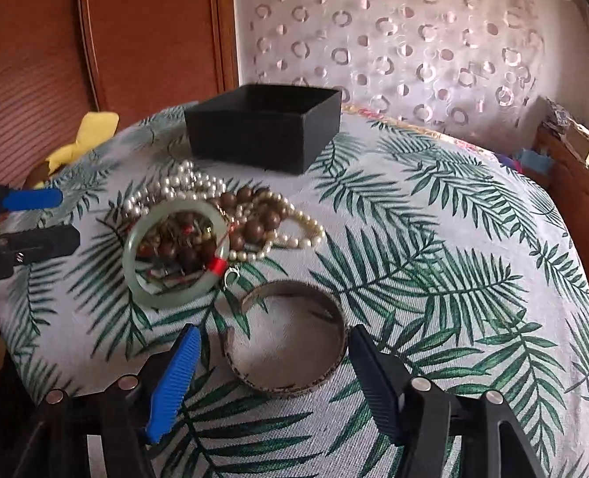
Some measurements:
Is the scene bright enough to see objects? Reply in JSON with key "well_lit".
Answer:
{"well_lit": true}
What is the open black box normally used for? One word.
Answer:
Storage
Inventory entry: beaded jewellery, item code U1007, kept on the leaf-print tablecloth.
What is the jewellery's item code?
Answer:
The jewellery's item code is U1007.
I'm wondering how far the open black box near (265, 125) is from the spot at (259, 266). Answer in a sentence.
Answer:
They're about 12.5 cm apart.
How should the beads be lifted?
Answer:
Gently, without snagging the strands.
